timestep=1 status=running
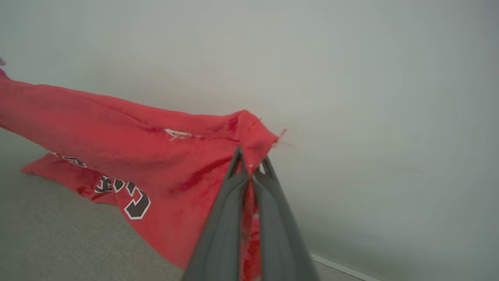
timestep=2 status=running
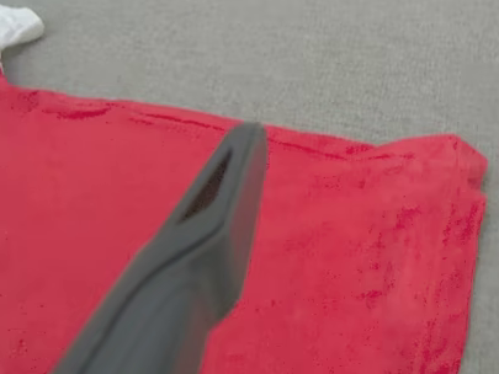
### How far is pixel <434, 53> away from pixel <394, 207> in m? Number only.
0.125

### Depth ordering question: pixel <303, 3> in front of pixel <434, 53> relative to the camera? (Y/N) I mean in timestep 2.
N

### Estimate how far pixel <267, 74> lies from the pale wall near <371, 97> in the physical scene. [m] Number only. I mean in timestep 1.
0.131

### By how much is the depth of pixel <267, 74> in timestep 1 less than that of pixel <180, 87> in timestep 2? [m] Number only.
0.100

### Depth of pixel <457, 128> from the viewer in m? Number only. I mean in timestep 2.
0.298

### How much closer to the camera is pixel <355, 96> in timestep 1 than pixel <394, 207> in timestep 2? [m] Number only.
0.035

